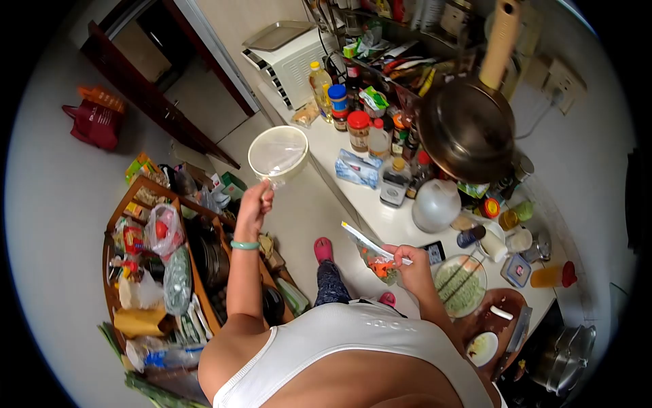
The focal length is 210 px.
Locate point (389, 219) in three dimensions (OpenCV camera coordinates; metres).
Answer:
(0.307, 0.085, 0.937)

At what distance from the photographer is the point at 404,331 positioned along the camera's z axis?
244 mm

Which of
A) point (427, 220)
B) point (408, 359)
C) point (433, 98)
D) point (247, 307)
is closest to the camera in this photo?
point (408, 359)

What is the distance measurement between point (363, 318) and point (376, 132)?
1.900ft

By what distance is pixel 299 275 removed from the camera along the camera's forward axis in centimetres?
154.6

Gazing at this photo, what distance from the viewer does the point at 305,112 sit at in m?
0.951

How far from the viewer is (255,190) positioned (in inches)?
17.29

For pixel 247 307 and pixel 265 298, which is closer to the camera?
pixel 247 307

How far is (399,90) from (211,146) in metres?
1.706

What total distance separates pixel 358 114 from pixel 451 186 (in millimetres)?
424

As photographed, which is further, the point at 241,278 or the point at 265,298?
the point at 265,298

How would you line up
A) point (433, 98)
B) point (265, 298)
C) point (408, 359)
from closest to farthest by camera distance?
1. point (408, 359)
2. point (433, 98)
3. point (265, 298)

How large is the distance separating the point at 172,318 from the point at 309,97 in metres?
1.146

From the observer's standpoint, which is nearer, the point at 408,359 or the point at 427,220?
the point at 408,359

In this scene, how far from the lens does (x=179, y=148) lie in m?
1.718

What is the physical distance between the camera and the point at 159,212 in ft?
2.107

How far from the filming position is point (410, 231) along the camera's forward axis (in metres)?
0.803

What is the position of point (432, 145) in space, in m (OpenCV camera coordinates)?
(0.215, -0.111, 0.361)

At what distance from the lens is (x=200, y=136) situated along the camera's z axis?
151.9cm

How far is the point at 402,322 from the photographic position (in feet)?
0.899

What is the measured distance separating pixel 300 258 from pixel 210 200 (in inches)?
31.50

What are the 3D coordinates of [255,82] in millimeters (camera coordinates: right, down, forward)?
(-461, -818, 1216)

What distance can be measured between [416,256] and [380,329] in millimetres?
153
